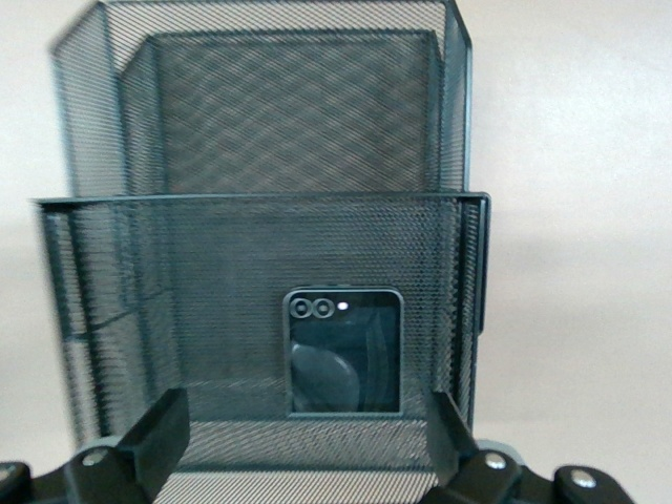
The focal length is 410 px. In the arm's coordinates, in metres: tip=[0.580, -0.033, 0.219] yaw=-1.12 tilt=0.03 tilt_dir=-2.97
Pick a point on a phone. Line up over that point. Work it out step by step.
Phone: pixel (343, 331)
Where the gripper would land: (321, 329)
Gap right in the image ~ 0.014 m
Gap up in the image ~ 0.000 m
Image right, in the arm's axes = (cos(yaw), sin(yaw)) = (cos(-1.12), sin(-1.12)) = (0.436, -0.900)
Image up, in the arm's axes = (-sin(yaw), cos(yaw)) = (0.900, 0.436)
Move = gap right * image right + gap up * image up = 0.014 * (0.436, -0.900) + 0.000 * (0.900, 0.436) = (0.006, -0.013) m
New position = tip + move = (0.580, -0.033) + (0.006, -0.013) = (0.586, -0.046) m
Distance to move = sqrt(0.006**2 + (-0.013)**2) = 0.014 m
Lined up to begin with (within 0.02 m)? 0.014 < 0.02, so yes
